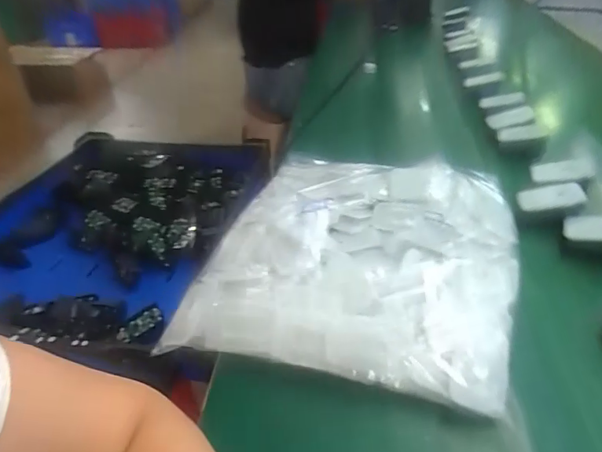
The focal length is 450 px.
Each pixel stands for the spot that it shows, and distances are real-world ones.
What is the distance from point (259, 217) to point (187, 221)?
1.173 feet

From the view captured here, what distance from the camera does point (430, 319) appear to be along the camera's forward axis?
1.216ft

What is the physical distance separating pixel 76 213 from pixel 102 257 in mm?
134

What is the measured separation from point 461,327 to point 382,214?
0.188 m

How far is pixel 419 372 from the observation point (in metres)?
0.344

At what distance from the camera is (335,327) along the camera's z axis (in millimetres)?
375

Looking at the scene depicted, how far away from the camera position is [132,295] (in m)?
0.684

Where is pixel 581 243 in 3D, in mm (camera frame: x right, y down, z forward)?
(305, 19, 483)

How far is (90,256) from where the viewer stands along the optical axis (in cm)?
77.0

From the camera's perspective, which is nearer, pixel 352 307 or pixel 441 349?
pixel 441 349

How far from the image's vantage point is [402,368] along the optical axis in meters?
0.348

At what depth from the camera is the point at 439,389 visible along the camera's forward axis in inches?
13.24

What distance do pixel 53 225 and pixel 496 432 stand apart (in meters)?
0.789

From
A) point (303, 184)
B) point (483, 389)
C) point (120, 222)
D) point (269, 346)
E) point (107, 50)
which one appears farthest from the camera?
point (107, 50)

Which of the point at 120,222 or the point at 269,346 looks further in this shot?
the point at 120,222

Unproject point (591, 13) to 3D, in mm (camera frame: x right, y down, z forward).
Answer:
(659, -480, 1005)

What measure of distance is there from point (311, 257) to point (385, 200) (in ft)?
0.485

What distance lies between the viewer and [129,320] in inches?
24.49

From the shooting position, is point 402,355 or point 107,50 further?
point 107,50

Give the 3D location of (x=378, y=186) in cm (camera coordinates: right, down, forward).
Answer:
(9.2, -4.7, 53.3)

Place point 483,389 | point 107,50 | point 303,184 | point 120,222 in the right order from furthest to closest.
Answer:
point 107,50 → point 120,222 → point 303,184 → point 483,389

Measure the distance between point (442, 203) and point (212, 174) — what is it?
0.580 metres

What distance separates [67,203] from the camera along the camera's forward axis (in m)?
0.853
